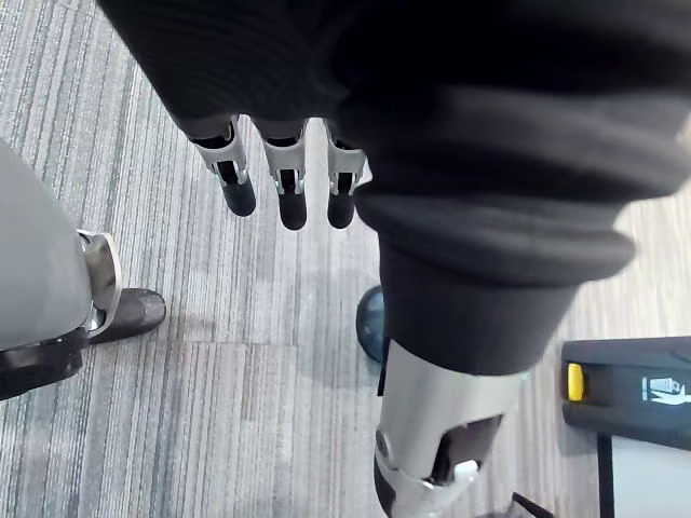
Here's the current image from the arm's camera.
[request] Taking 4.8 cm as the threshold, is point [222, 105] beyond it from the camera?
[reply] yes
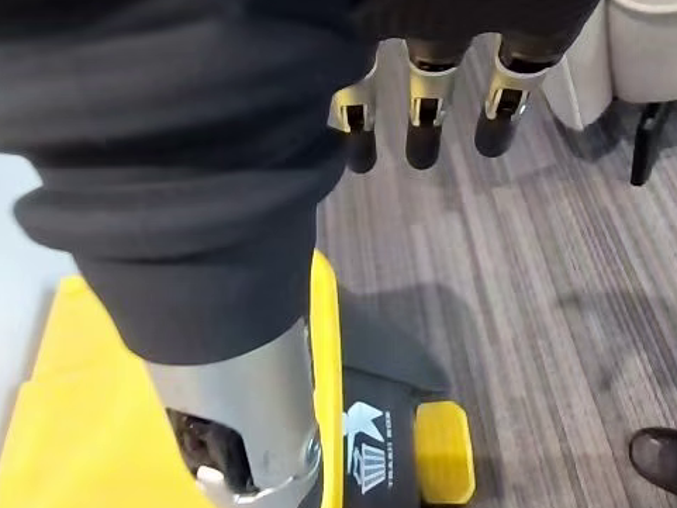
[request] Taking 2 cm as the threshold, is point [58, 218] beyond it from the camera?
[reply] yes
